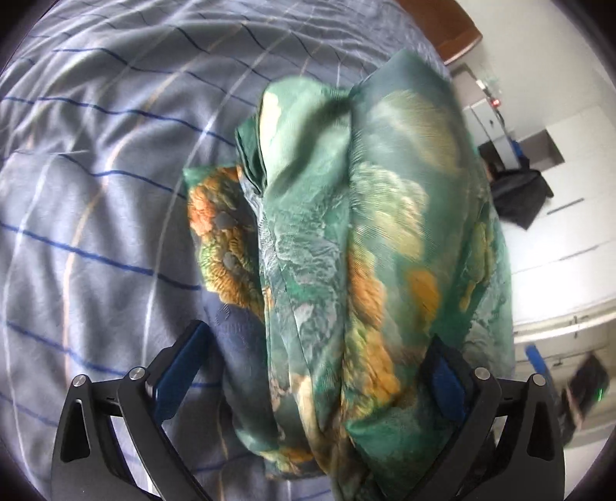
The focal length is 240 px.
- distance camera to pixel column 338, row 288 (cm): 7.7
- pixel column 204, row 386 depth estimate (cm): 9.1
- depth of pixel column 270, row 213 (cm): 8.6
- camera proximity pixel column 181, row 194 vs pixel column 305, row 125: pixel column 305, row 125
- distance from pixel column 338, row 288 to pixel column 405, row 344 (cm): 3.0
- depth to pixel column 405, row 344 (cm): 7.0
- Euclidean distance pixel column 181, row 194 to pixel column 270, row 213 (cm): 6.4
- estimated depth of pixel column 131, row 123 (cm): 10.1
